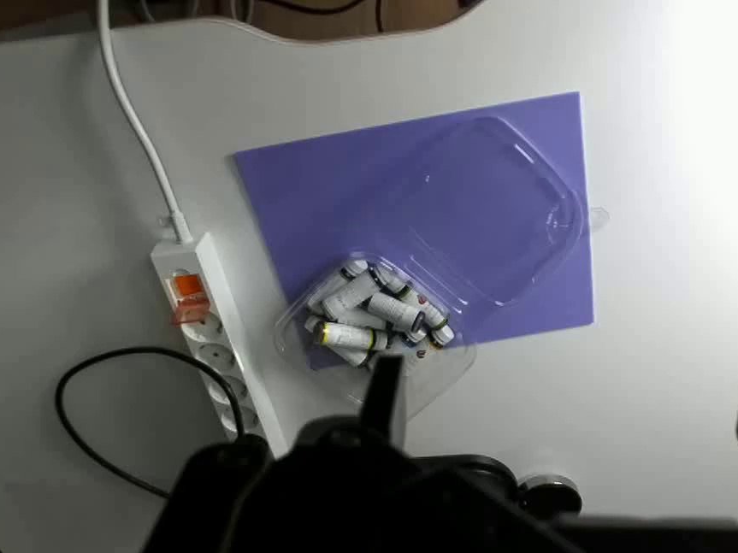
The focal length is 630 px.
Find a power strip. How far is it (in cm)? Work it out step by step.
Position in the image: (215, 338)
Opposite edges: (195, 356), (244, 339)
Span in pixels = sqrt((244 - 195)^2 + (356 - 339)^2) = 52 px
Real span ≈ 5.2 cm
Distance from the camera = focal length * real span / span in pixels = 630 * 5.2 / 52 = 63.0 cm
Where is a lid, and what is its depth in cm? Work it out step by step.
Position in the image: (485, 206)
Opposite edges: (424, 279), (540, 155)
Span in pixels = sqrt((540 - 424)^2 + (279 - 155)^2) = 170 px
Real span ≈ 17.6 cm
Distance from the camera = focal length * real span / span in pixels = 630 * 17.6 / 170 = 65.2 cm
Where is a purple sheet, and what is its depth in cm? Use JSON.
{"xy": [321, 180], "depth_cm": 60.9}
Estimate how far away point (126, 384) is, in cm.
72.0
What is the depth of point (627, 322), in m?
0.725
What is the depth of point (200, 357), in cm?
66.3
